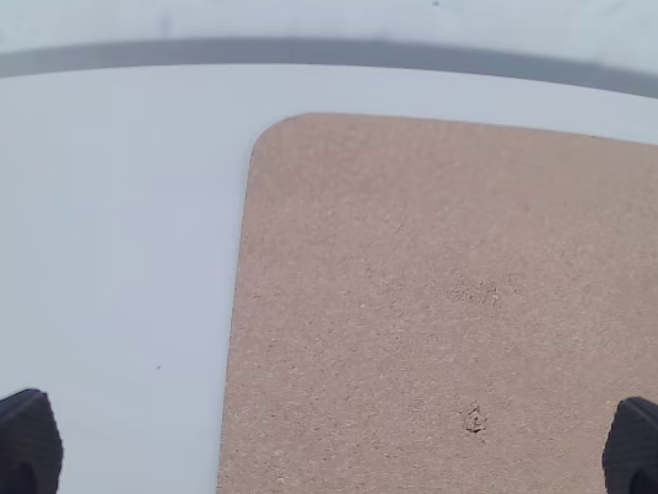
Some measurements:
the point at [410, 288] depth estimate - 13.8 in
depth at the point at [163, 10] - 28.4 in
est. distance the point at [379, 152] to the point at [372, 139] - 0.4 in
distance from camera to the point at [246, 325] - 13.3 in
camera-to-point at [372, 139] distance - 15.8 in
viewer distance to the point at [379, 152] - 15.6 in
